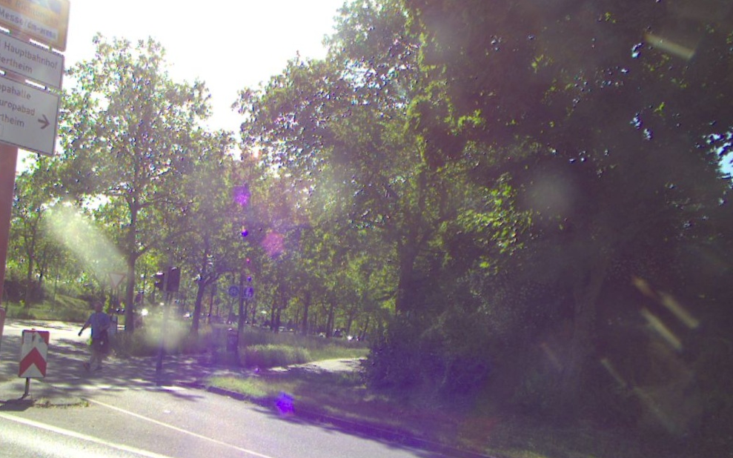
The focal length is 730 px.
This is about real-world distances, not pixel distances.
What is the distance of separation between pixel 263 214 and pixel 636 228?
20660 mm

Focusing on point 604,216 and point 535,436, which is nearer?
point 604,216

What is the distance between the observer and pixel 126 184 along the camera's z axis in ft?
113

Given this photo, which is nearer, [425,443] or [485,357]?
[425,443]

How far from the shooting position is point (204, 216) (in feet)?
117

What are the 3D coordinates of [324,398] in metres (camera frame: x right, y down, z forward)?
(-0.98, 3.81, 16.95)

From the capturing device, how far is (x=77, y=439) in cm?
812

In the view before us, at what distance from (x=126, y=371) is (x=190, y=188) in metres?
15.8

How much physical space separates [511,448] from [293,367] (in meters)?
15.6

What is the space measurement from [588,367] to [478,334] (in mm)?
2474

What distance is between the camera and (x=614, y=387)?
45.4 ft

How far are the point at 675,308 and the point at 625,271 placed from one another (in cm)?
221

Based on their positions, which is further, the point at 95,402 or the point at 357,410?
the point at 357,410

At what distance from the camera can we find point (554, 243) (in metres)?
13.6

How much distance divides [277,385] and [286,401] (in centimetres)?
382

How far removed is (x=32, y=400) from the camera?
1056 cm

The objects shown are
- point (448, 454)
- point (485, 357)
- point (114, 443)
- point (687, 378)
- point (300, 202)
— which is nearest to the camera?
point (114, 443)

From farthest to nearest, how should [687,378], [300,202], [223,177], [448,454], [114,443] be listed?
[223,177] > [300,202] > [687,378] > [448,454] > [114,443]

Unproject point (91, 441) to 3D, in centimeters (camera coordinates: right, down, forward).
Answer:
(-330, 243, 823)

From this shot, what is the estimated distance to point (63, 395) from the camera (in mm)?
11712

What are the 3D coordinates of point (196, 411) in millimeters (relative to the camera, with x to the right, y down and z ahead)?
(-3066, 3152, 12681)

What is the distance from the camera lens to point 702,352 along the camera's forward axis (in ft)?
45.4

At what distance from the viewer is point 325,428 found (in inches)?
520
